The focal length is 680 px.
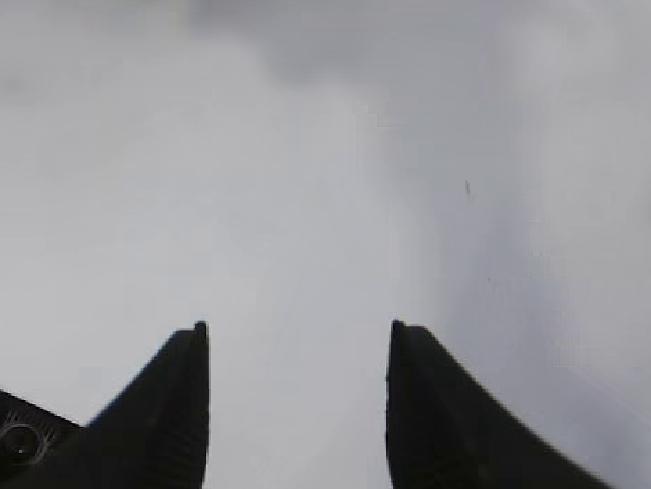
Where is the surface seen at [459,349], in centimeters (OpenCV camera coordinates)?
(6.4, 5.0, 32.8)

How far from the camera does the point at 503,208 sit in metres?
0.337

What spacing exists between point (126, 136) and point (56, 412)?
12.8 cm

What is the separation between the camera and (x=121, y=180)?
0.314 meters

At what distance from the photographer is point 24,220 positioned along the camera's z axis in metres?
0.306

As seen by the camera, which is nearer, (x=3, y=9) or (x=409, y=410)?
(x=409, y=410)

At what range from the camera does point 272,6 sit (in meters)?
0.331

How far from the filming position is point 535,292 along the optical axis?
13.20 inches

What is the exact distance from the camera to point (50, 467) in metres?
0.076

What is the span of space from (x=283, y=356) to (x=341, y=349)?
0.090 ft

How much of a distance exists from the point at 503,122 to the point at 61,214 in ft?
0.713

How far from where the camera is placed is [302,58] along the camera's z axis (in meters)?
0.331

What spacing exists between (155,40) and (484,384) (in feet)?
0.743

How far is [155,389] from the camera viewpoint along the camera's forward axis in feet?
0.306

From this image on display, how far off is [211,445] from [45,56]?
0.643ft

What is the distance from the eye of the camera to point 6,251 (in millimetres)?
304

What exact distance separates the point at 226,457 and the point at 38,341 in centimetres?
9.9

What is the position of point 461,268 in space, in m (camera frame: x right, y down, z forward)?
(0.066, 0.011, 0.332)

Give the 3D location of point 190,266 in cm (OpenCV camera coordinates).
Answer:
(-6.3, 1.0, 31.4)
